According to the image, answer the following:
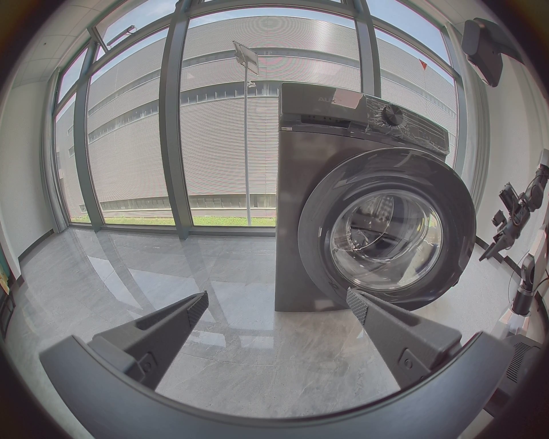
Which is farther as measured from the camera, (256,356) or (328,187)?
(256,356)

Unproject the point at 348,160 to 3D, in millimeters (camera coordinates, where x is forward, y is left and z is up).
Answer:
(304, -170, 134)

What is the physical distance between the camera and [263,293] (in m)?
0.721

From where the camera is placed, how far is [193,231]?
1.209 meters

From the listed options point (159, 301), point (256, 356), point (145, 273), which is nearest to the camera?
point (256, 356)

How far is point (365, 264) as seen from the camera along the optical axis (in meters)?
0.482

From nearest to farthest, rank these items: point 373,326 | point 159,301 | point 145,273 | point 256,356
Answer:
point 373,326 < point 256,356 < point 159,301 < point 145,273

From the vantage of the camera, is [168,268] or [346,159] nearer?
[346,159]

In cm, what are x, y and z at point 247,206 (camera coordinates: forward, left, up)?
(120.5, 21.7, 10.6)

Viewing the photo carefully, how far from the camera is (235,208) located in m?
1.216

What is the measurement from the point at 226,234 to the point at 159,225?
0.735 meters

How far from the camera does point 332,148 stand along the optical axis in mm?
323

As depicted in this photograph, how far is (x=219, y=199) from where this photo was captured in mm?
1179

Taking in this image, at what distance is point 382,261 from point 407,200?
0.784 feet

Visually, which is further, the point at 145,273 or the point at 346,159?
the point at 145,273

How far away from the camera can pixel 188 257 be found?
37.38 inches

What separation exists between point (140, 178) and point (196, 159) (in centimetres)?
62.2

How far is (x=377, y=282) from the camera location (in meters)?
0.505

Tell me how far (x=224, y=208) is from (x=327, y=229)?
3.285ft

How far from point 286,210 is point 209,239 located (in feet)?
3.188

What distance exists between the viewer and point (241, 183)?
112.4 cm

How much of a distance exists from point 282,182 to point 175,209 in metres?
1.040

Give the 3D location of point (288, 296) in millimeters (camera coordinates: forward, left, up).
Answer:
(549, -55, -305)
